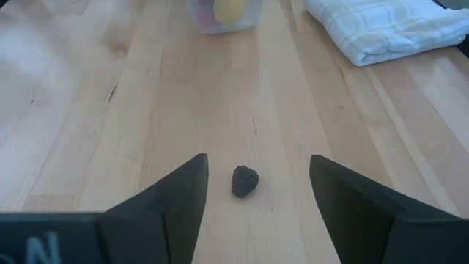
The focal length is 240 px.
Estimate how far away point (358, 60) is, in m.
0.304
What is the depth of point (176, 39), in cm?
34.7
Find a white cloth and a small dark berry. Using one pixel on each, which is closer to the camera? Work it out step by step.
White cloth: at (382, 30), depth ≈ 30.7 cm
Small dark berry: at (245, 180), depth ≈ 20.8 cm
Compare the depths: 20.8 < 30.7
Closer: small dark berry
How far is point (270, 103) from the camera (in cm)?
27.6
